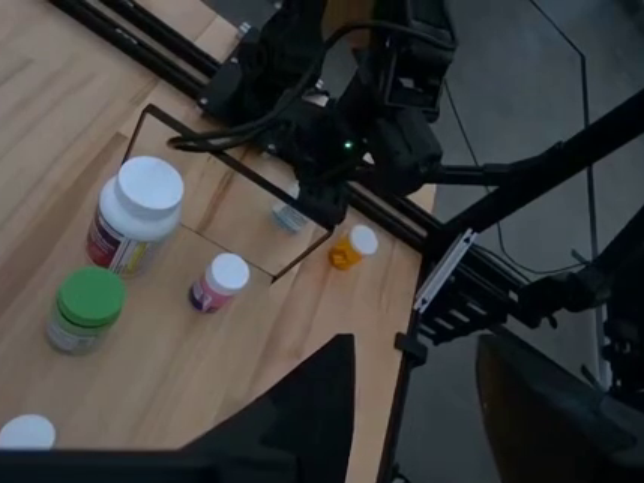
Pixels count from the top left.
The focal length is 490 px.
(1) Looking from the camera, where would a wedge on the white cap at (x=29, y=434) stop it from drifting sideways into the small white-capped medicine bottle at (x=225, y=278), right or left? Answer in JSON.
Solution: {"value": "right"}
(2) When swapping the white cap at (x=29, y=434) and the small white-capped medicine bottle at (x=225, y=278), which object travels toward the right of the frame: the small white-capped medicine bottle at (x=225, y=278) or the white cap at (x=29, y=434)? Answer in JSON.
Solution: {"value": "the white cap"}
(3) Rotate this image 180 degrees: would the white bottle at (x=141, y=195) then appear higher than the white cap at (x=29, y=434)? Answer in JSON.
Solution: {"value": "no"}
